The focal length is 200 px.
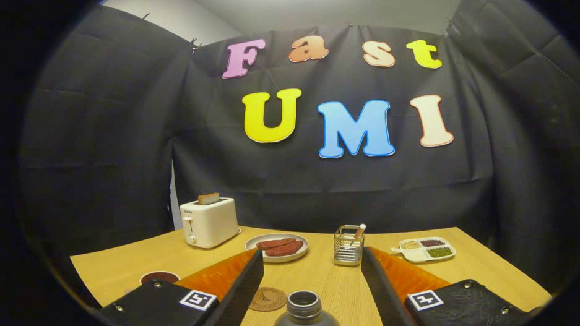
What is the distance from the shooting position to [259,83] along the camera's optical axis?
1.030 m

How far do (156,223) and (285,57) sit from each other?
1.303m

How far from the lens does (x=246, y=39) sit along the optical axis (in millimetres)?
1151

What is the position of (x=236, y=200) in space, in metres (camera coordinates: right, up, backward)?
(-0.266, -0.206, -0.965)

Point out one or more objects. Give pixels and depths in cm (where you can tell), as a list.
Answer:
- dark cup [160,276]
- round brown coaster [267,299]: 30.7 cm
- wire holder [348,245]
- wooden table [473,262]: 27.5 cm
- white toaster [208,222]: 60.5 cm

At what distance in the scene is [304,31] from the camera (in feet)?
3.257

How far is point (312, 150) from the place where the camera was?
861 mm

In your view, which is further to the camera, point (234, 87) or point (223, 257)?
point (234, 87)

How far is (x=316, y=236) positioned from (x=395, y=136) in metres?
0.547

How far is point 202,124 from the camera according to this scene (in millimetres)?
1122

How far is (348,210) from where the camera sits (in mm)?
769

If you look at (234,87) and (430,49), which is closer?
(430,49)

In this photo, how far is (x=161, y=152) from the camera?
107.9 cm

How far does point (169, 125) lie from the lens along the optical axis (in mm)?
1159

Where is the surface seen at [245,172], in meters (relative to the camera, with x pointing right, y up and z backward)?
(-0.217, -0.050, -0.967)

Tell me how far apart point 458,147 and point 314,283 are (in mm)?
799

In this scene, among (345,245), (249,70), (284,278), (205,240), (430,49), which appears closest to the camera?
(284,278)

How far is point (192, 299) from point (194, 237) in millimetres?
618
